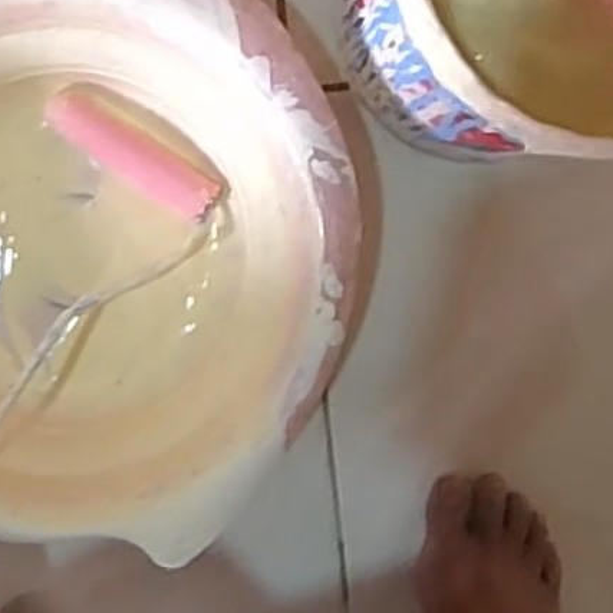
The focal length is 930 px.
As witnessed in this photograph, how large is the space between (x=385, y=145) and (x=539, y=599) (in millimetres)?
283

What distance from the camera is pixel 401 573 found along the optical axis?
22.93 inches

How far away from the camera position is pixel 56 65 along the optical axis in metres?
0.482

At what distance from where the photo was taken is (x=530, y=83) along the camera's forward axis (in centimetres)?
50.3

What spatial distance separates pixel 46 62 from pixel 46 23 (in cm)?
4.4

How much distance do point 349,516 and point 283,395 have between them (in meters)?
0.149

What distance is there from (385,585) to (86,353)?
234mm

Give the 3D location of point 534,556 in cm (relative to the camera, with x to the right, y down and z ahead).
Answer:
(13.4, 15.0, 57.5)

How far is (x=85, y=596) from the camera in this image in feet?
1.803

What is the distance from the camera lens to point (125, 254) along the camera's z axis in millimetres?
538

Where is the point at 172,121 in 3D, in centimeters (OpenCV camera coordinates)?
(-7.6, -10.4, 51.9)

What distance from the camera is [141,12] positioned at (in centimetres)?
43.5

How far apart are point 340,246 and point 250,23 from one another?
11.3 centimetres

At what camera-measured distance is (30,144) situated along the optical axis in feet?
1.687

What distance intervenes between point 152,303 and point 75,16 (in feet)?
0.564

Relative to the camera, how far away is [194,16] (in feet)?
1.417

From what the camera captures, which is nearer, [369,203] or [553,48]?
[553,48]

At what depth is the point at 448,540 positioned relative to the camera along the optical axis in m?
0.566

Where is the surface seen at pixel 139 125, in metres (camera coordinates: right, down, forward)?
(-0.094, -0.101, 0.514)
